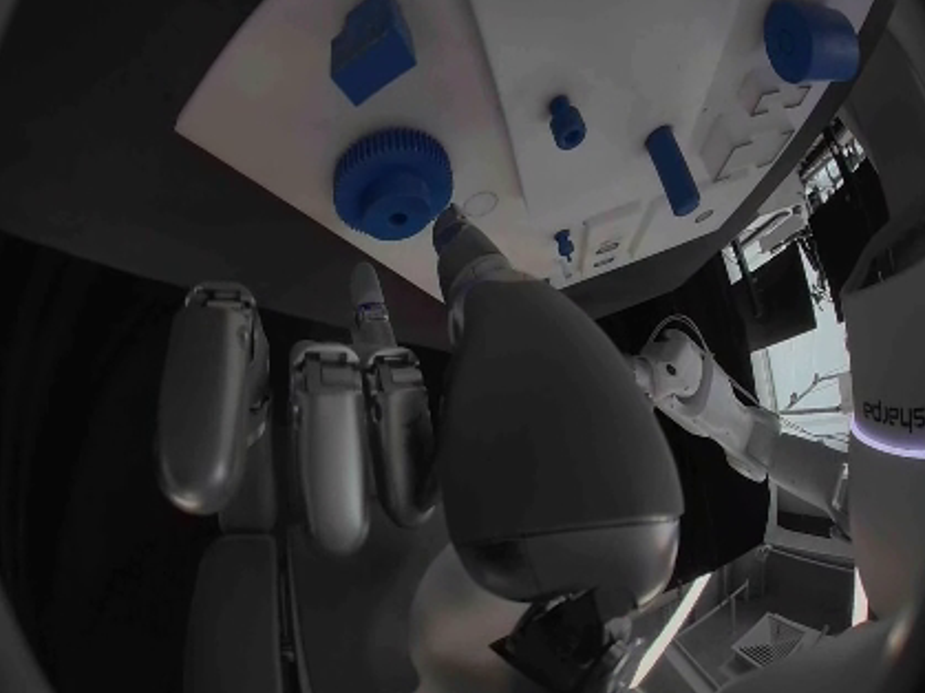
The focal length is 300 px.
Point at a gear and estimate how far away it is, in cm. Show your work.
Position in the image: (391, 186)
Endpoints: (392, 129), (392, 241)
Size in pixels = 241 - 129 = 112 px
Actual size ~ 4.8 cm
Depth = focal length * actual size / size in pixels = 300 * 4.8 / 112 = 12.9 cm
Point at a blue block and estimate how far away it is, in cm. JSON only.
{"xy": [374, 49], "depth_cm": 6.4}
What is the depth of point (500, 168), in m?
0.157
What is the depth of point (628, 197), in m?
0.205
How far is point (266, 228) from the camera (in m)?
0.161
